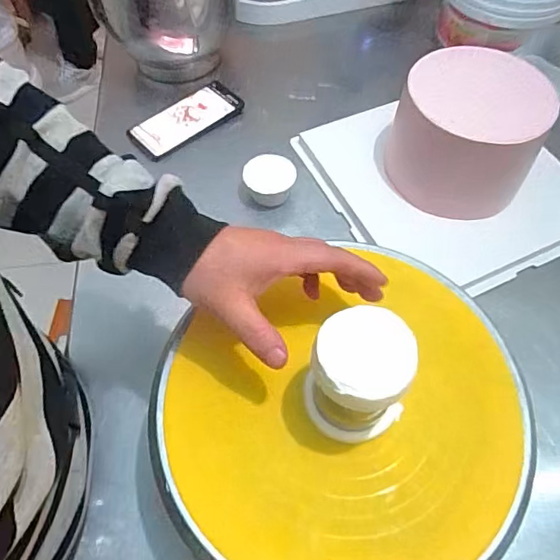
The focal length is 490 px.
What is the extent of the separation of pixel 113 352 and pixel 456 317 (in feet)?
1.211

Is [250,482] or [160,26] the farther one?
[160,26]

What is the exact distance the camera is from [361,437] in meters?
0.365

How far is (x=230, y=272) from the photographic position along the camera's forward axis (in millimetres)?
333

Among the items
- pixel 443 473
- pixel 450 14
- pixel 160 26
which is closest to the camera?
pixel 443 473

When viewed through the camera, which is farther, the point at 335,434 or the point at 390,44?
the point at 390,44

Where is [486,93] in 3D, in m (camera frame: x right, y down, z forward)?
(0.235, -0.212, 0.540)

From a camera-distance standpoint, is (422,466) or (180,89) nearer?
(422,466)

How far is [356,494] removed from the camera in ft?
1.150

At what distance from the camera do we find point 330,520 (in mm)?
343

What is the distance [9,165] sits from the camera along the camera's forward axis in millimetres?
319

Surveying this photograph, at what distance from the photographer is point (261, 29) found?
878mm

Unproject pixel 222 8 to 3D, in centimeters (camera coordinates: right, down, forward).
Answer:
(-8.3, -39.2, 70.0)

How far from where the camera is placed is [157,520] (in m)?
0.463

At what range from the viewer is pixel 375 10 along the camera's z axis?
89.5cm

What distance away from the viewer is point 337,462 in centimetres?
36.2

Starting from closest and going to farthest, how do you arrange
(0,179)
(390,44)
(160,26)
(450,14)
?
(0,179), (160,26), (450,14), (390,44)

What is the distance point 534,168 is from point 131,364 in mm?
581

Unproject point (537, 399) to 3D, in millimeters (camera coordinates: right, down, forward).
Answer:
(279, 129, 523)

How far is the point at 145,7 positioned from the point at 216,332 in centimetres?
47.2

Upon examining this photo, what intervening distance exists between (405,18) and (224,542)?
0.923 meters

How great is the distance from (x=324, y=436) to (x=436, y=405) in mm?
91

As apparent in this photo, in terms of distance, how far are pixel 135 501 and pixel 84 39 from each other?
1.952 meters
